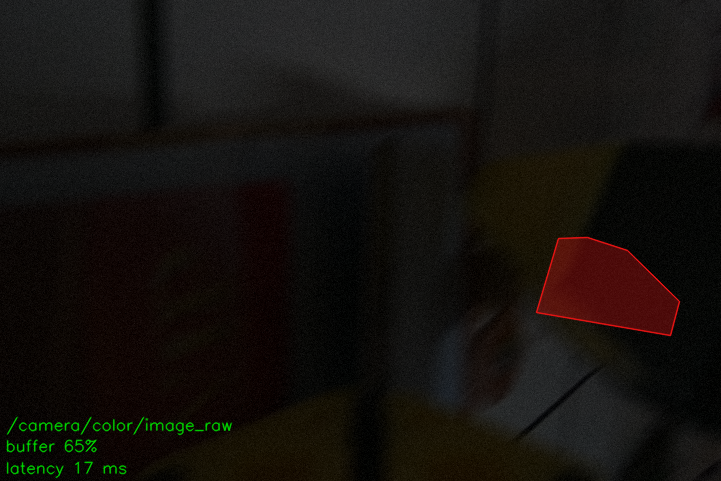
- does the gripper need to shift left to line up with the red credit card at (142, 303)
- Yep.
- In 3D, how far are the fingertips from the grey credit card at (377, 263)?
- Roughly 28 millimeters.
